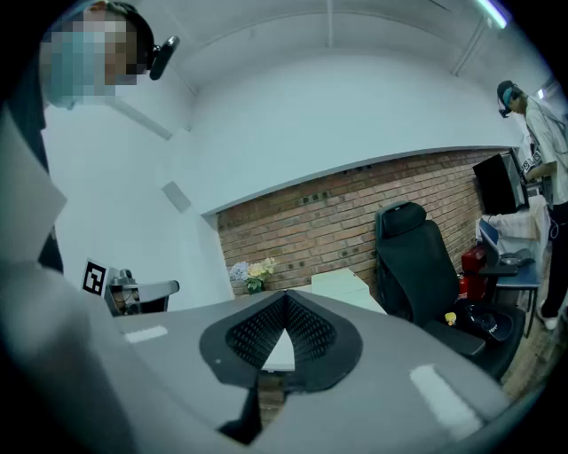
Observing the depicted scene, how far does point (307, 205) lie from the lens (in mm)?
893

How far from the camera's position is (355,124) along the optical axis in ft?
2.315

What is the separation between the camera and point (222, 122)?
935mm

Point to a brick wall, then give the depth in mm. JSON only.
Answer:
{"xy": [328, 223], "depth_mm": 853}

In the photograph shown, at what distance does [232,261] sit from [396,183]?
1337mm

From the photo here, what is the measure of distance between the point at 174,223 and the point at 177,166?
448 mm

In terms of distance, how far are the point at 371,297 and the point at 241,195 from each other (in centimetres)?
88.9

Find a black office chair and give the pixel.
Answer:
(415, 256)

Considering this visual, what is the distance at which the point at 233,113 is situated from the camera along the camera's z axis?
36.08 inches

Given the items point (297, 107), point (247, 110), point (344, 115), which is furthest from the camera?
point (247, 110)

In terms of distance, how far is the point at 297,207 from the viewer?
2.970ft

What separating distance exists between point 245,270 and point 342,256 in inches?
23.58

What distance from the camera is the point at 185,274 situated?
0.747 m

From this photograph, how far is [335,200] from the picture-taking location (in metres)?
0.855

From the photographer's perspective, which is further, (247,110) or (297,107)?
(247,110)

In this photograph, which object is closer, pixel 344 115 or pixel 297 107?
pixel 344 115

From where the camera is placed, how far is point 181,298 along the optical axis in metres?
0.651

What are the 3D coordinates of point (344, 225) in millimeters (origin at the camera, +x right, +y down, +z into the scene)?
(383, 8, 829)

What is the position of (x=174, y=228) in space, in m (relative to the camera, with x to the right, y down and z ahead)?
(-0.783, 0.028, 0.788)
